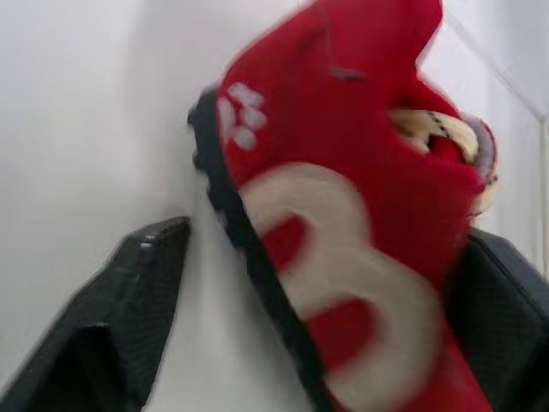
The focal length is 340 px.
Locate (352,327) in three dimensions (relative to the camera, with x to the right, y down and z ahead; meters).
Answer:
(0.018, 0.031, 0.083)

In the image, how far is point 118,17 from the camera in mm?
100

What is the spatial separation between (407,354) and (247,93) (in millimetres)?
74

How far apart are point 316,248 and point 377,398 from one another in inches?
1.56

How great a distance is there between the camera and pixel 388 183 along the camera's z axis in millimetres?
74

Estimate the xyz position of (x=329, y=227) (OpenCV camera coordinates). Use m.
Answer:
(0.012, 0.006, 0.079)

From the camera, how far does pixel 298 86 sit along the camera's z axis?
0.266 feet

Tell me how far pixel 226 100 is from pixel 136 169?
0.108ft

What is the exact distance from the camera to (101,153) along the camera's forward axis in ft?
0.301

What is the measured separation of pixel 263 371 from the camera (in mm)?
106

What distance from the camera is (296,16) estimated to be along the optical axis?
0.269 feet

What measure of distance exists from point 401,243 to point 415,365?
0.029 metres

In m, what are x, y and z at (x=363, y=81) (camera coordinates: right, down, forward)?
(0.019, -0.027, 0.075)

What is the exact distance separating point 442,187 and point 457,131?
0.019 meters

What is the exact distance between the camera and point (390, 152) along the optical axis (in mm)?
74

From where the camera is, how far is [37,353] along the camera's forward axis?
0.180ft

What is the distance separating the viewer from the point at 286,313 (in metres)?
0.091

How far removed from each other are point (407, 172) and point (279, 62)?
0.134 feet
